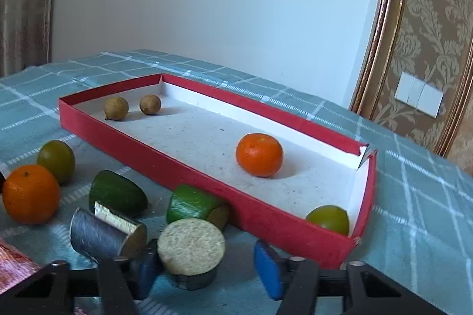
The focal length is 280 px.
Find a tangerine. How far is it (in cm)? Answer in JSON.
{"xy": [259, 154], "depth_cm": 24.8}
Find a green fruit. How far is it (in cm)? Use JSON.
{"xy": [328, 219], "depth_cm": 17.8}
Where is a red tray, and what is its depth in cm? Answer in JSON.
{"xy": [196, 174], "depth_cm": 19.3}
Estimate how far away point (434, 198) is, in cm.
30.0
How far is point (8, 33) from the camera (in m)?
0.776
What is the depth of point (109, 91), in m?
0.331
